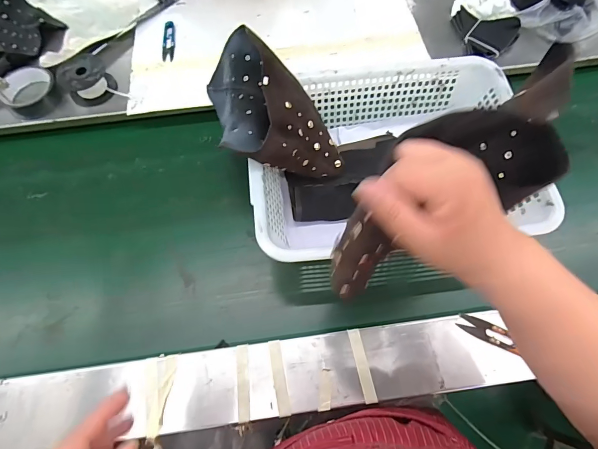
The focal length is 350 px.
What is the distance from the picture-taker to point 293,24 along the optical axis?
2.286 ft

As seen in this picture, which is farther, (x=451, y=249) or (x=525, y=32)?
(x=525, y=32)

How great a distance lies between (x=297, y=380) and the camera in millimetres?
437

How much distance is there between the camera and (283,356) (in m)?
0.449

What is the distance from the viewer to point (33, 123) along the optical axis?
2.039ft

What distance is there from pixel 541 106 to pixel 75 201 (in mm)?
658

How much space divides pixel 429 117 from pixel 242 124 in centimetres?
33.5

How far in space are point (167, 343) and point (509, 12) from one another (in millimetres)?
838

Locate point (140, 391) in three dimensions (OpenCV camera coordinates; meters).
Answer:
(-0.199, 0.208, 0.435)

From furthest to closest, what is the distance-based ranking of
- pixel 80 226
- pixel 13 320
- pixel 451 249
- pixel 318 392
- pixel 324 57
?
pixel 324 57, pixel 80 226, pixel 13 320, pixel 318 392, pixel 451 249

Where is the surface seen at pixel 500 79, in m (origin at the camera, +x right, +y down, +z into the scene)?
(0.302, -0.216, 0.521)

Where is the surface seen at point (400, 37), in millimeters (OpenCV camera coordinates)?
(195, -358, 665)

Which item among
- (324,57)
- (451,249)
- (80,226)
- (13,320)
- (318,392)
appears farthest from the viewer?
(324,57)

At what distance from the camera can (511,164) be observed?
0.346 meters

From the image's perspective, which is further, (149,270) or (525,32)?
(525,32)

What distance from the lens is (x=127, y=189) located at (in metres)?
0.594

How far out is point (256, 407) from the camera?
42.6cm

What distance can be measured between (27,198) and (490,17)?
889 mm

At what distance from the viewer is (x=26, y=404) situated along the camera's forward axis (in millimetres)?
432

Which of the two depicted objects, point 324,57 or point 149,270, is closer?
point 149,270

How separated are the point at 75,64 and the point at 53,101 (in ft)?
0.261

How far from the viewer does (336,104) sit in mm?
578

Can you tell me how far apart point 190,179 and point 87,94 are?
25.8cm
